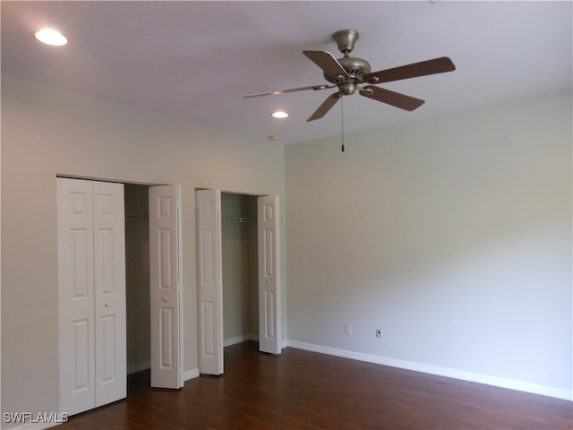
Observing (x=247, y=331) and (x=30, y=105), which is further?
(x=247, y=331)

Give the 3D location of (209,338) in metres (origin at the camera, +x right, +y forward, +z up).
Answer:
(-0.86, 4.71, -1.39)

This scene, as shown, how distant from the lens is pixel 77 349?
367cm

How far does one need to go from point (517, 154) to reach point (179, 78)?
3328 mm

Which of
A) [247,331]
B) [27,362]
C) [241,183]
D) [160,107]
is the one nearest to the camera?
[27,362]

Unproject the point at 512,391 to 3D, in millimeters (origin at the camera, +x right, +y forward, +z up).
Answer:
(2214, 4102, -1723)

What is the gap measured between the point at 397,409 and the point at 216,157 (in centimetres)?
330

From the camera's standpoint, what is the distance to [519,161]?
4.20 m

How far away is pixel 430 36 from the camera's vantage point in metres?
2.73

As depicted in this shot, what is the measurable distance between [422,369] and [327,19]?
390 centimetres

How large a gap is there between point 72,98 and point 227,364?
3.40m

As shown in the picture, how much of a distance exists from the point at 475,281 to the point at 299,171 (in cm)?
269

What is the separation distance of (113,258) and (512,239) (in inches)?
155

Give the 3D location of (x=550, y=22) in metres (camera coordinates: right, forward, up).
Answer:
(1.64, 2.60, 1.19)

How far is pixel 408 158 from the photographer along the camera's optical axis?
4.92 meters

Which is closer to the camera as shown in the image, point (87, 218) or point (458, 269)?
point (87, 218)

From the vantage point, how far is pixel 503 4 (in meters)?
2.37

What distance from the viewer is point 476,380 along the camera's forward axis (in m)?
4.36

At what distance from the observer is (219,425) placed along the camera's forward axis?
3.46 meters

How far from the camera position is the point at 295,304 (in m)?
5.89

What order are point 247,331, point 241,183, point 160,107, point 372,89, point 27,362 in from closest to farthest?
point 372,89 → point 27,362 → point 160,107 → point 241,183 → point 247,331

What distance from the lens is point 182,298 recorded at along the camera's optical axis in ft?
14.8
